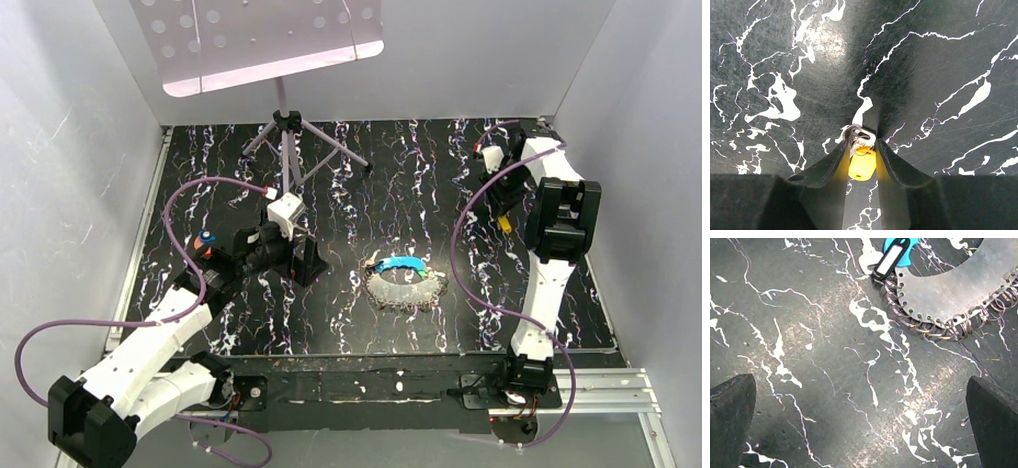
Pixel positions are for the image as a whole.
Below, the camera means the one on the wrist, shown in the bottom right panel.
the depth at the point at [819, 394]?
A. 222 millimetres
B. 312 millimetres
B
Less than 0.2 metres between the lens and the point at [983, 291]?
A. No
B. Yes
A
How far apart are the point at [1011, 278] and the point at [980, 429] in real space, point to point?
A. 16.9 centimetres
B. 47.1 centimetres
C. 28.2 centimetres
C
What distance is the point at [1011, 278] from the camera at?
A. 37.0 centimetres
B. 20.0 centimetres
A
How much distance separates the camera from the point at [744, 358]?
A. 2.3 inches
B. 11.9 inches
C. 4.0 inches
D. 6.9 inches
B
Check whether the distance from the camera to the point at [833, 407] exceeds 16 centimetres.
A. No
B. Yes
B
